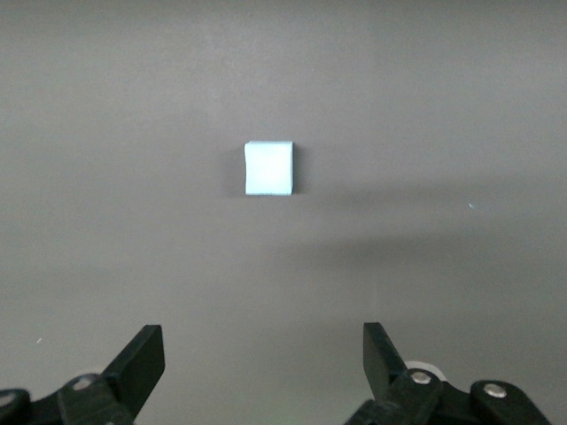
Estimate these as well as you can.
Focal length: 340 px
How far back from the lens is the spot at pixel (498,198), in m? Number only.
0.483
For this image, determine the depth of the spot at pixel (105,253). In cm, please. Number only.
53.3
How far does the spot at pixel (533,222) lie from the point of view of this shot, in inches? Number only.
19.3
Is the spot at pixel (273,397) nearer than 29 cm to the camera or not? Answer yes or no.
no
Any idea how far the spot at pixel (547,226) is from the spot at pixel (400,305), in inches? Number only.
9.3
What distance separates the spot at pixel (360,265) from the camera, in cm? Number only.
51.9
